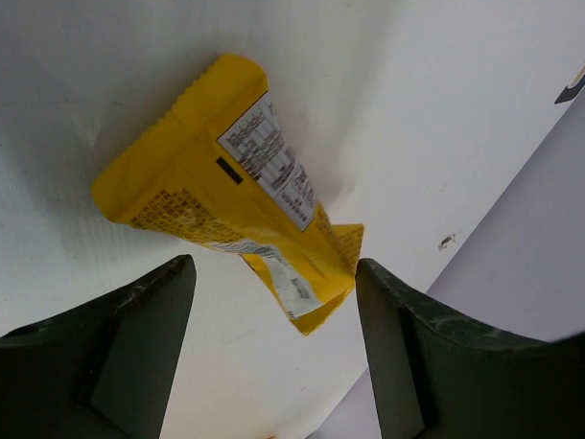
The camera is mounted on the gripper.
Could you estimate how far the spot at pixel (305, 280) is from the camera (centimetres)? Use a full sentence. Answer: From the lens, the spot at pixel (305, 280) is about 15.3 cm away.
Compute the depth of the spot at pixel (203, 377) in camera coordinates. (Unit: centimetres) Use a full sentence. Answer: Along the camera's viewing axis, the spot at pixel (203, 377) is 27.6 cm out.
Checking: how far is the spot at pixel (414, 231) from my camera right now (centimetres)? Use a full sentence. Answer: Along the camera's viewing axis, the spot at pixel (414, 231) is 31.5 cm out.
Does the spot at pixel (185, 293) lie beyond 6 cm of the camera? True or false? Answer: True
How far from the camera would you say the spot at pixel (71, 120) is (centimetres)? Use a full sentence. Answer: The spot at pixel (71, 120) appears at a camera distance of 10.1 cm.
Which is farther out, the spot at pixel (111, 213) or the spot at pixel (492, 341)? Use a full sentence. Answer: In this photo, of the spot at pixel (111, 213) and the spot at pixel (492, 341), the more distant one is the spot at pixel (111, 213).
